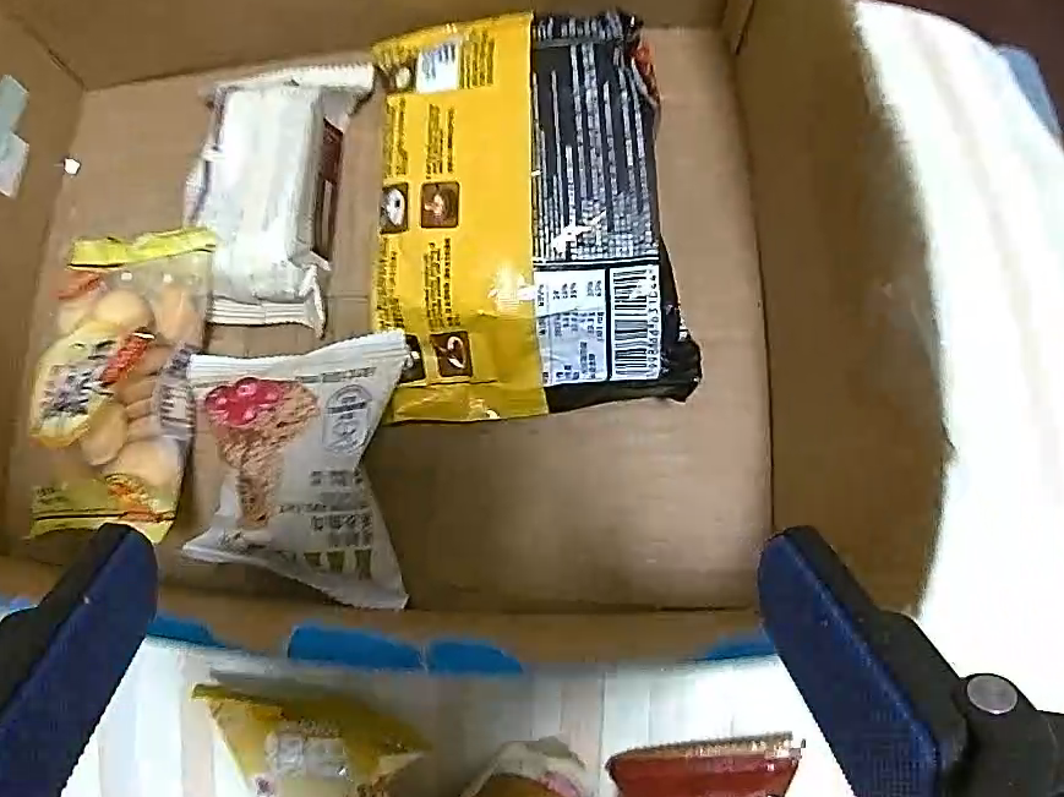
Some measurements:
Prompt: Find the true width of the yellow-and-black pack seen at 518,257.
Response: 3.8 inches.

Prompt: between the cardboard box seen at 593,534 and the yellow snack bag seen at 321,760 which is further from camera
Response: The cardboard box.

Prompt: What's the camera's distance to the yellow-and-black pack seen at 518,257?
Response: 9.7 inches.

